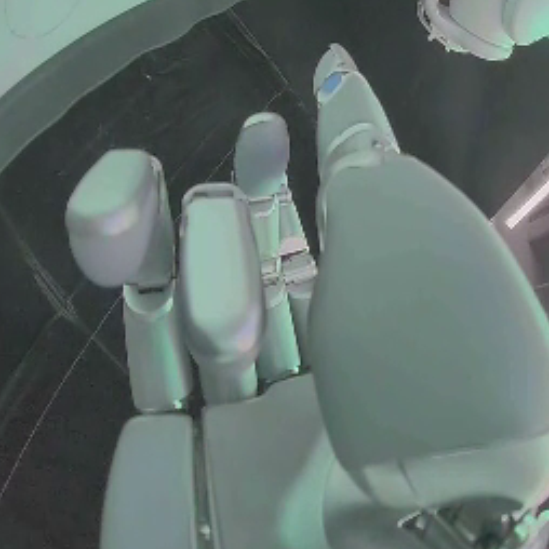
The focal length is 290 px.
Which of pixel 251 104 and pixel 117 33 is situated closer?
pixel 117 33

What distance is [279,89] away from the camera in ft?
2.575

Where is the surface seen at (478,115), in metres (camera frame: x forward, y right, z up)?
(0.853, 0.781, 0.477)

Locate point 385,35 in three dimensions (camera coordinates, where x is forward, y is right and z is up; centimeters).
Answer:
(81.2, 36.6, 66.8)

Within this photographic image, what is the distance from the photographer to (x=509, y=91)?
2.507ft

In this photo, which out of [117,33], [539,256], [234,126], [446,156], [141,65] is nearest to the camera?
[117,33]

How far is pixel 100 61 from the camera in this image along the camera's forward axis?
23.2 cm

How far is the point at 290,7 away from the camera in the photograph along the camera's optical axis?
767mm

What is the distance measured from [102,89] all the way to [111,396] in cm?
55.5

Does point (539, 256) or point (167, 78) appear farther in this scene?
point (539, 256)

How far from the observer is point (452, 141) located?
3.076 ft

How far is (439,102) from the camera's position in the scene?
2.885 feet

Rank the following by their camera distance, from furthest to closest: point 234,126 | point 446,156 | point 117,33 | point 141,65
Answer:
point 446,156, point 234,126, point 141,65, point 117,33

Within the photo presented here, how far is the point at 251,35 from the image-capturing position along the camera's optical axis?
0.728 m

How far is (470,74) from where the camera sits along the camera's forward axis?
78.7 centimetres

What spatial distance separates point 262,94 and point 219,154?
0.633 ft

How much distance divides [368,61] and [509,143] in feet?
2.180

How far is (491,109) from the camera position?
2.700ft

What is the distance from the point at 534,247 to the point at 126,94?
3.439 meters

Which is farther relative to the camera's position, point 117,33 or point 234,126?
point 234,126

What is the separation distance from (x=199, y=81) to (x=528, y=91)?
1.207m

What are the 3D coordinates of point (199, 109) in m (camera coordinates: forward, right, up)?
(0.710, -0.210, 0.333)

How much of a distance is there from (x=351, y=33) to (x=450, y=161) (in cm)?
57.9
